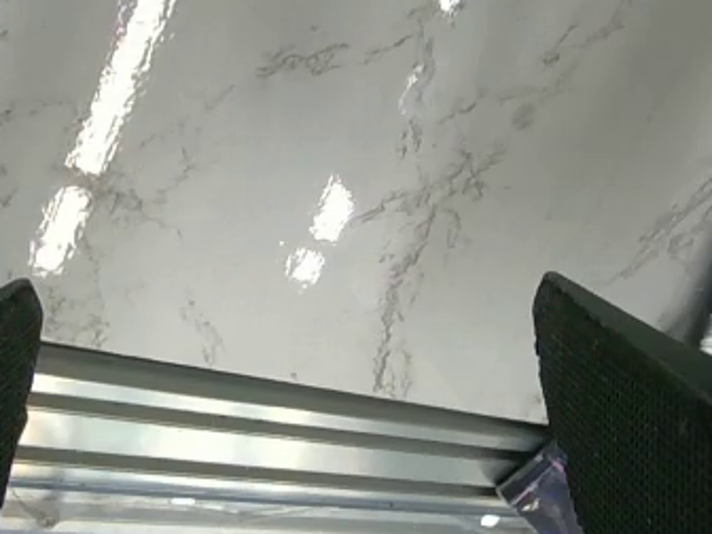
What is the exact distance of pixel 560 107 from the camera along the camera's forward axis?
0.408 m

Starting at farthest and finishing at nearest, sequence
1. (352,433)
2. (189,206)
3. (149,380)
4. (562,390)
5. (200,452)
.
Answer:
(352,433) → (200,452) → (149,380) → (189,206) → (562,390)

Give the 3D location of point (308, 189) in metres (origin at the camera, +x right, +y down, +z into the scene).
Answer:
(-0.021, -0.035, 0.367)

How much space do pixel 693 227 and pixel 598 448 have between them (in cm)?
42.0

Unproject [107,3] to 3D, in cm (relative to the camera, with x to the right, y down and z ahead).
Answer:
(-8.9, -9.4, 28.4)

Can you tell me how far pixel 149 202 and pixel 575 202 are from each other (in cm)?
23.0

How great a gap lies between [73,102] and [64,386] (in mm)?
134

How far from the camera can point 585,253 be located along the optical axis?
0.475 m

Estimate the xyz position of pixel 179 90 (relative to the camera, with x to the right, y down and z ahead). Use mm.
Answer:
(-69, -69, 314)

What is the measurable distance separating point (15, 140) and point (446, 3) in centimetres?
18.4

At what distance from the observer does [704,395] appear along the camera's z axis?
0.096 metres

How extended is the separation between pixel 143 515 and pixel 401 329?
161 mm

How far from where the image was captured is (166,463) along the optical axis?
1.355 ft

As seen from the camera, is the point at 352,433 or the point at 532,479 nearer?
the point at 352,433

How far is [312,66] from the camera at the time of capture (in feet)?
1.102

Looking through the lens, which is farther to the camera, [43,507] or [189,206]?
[43,507]

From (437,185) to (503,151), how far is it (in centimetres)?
3.8

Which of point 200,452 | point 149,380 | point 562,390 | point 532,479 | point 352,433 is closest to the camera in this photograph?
point 562,390

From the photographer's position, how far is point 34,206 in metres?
0.313

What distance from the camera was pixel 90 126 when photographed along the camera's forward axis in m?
0.306

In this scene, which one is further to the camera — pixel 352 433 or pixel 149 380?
pixel 352 433

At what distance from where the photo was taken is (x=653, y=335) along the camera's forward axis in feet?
0.391

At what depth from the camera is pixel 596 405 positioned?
125 mm
